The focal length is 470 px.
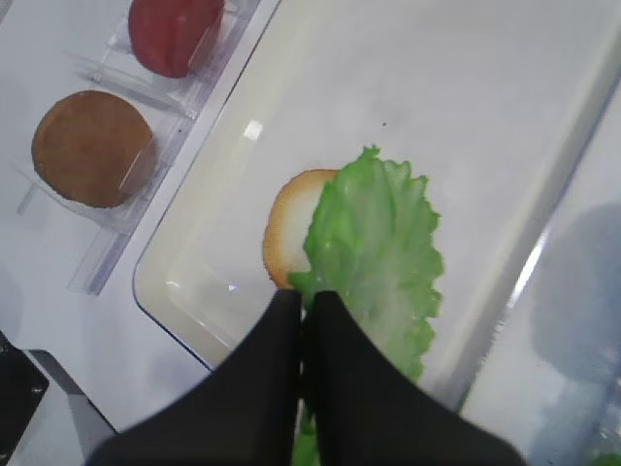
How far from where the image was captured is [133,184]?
0.414 metres

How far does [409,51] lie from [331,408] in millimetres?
310

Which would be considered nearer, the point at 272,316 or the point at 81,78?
the point at 272,316

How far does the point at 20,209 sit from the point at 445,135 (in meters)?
0.454

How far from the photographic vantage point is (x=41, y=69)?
1.904ft

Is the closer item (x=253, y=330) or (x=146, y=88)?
(x=253, y=330)

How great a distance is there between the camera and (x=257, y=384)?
75mm

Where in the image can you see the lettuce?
(378,244)

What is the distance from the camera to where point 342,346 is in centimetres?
8.9

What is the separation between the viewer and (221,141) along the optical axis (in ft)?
1.258

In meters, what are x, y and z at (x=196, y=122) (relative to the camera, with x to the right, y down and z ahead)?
(-0.106, -0.086, 0.429)

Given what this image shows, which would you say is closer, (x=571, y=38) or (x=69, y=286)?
(x=571, y=38)

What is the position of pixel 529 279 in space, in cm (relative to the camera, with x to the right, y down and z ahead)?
(11.9, 3.4, 26.3)

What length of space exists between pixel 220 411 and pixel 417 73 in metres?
0.307

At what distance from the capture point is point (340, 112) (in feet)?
1.156

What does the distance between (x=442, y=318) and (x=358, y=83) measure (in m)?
0.181

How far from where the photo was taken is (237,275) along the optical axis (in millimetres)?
355

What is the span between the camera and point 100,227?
437 millimetres
